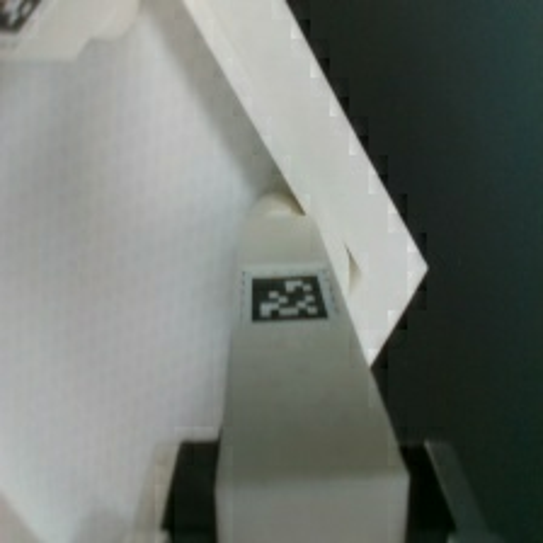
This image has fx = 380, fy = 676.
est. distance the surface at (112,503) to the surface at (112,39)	13 centimeters
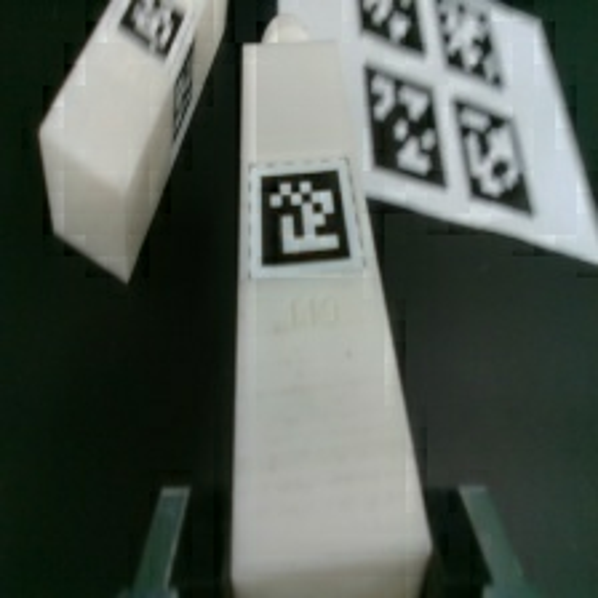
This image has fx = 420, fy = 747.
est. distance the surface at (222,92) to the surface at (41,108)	8 centimeters
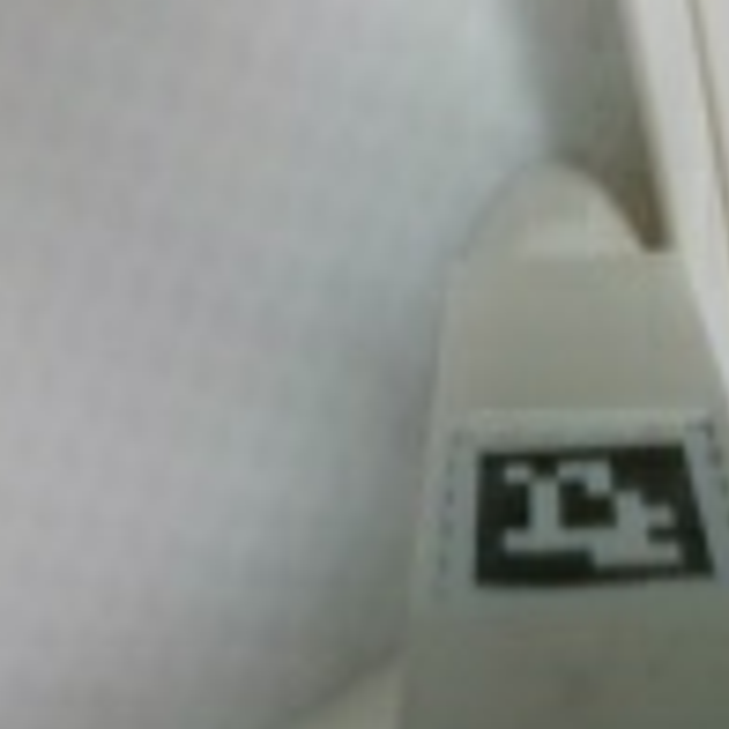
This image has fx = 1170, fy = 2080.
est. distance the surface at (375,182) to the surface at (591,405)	8 centimeters
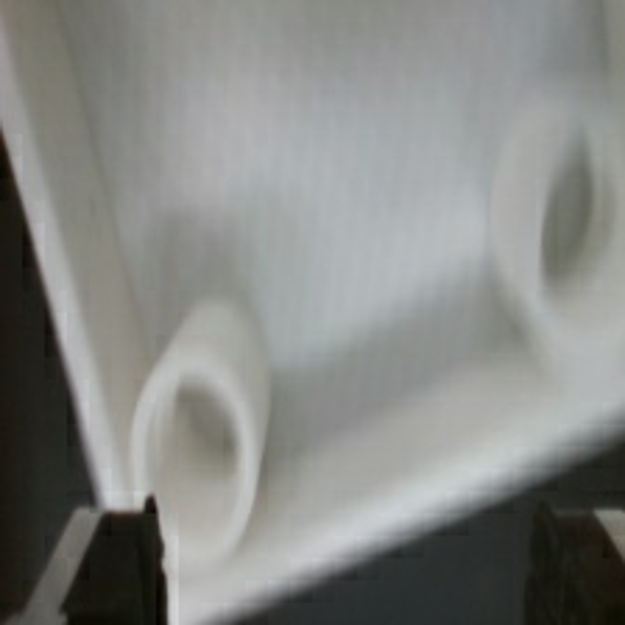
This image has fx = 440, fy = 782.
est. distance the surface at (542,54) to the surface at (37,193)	15 centimeters
